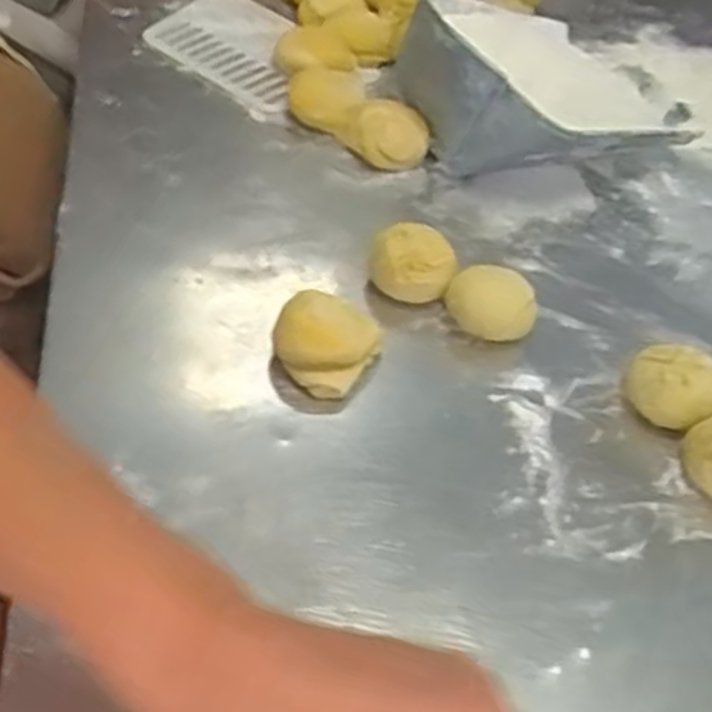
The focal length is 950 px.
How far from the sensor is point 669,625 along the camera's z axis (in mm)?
404

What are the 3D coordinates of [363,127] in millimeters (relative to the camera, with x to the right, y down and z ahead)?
(5, -151, 625)

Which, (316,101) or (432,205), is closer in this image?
(432,205)

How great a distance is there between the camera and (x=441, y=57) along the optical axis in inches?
23.97

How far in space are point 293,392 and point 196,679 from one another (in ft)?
0.773

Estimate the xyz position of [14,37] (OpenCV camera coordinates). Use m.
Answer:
(-0.330, -0.308, 0.901)

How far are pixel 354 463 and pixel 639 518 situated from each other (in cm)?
13.5

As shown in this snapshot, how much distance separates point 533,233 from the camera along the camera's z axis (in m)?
0.588

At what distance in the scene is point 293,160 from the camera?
2.049ft

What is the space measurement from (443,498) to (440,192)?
0.260 metres

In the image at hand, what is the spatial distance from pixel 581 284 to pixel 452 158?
124 millimetres

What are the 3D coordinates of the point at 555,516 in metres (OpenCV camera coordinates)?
(0.092, 0.074, 0.440)

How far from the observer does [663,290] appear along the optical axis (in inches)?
22.19

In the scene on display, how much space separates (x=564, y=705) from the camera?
1.244 ft

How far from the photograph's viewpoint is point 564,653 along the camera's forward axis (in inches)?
15.46

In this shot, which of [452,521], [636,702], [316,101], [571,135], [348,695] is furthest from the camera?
[316,101]

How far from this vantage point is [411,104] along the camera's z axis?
64.7 centimetres

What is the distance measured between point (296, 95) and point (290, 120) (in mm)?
42

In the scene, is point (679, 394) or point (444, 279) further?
point (444, 279)

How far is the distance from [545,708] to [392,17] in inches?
22.05

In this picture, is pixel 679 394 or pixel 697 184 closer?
pixel 679 394

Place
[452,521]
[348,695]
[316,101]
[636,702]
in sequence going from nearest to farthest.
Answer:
[348,695] → [636,702] → [452,521] → [316,101]

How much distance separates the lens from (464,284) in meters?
0.522
